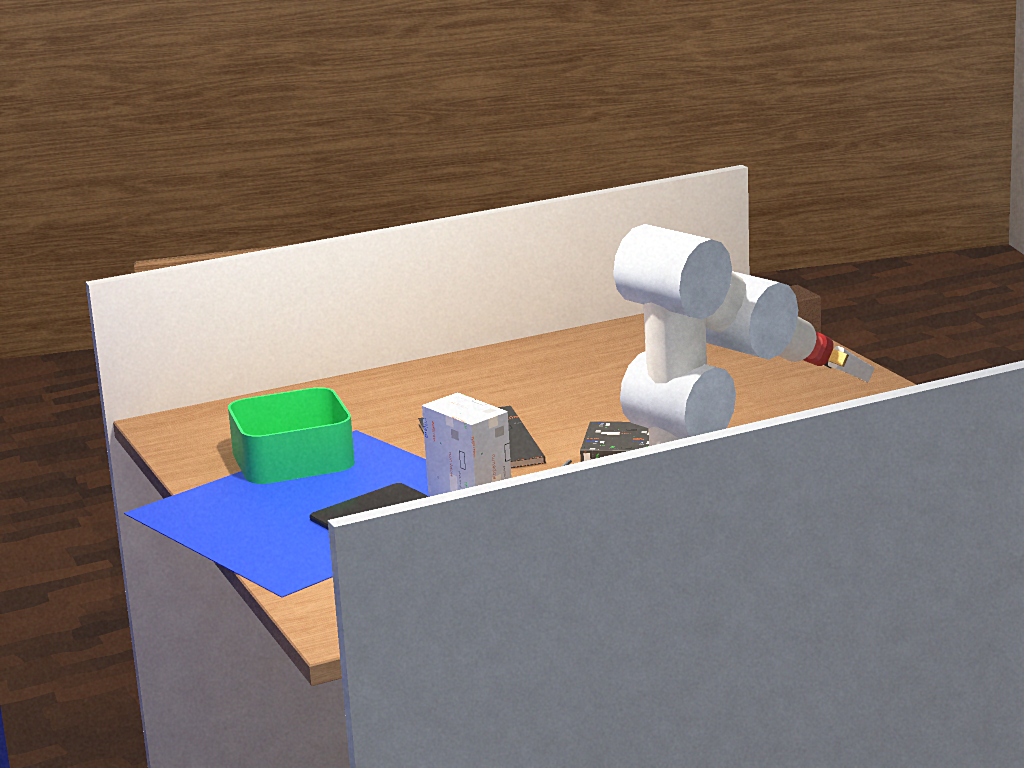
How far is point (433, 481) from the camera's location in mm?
2834

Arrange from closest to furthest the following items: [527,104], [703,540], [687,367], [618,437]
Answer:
[703,540] → [687,367] → [618,437] → [527,104]

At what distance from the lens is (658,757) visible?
255.4cm

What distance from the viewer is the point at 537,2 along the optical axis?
6145 millimetres

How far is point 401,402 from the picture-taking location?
328.3cm

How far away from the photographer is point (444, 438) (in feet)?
9.15

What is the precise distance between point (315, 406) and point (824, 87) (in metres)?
3.58

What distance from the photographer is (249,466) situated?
301.2 centimetres

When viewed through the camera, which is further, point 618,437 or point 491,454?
point 618,437

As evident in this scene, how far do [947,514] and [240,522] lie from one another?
93.0 centimetres

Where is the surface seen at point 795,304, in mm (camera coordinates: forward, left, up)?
(2729, -357, 100)

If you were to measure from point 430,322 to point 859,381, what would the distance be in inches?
26.91

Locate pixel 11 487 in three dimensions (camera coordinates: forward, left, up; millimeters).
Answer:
(5309, 1225, -253)

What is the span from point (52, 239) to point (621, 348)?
304.8cm

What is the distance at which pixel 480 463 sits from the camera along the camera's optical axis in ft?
9.06

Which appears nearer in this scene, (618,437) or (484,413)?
(484,413)

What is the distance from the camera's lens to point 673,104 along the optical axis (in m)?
6.33

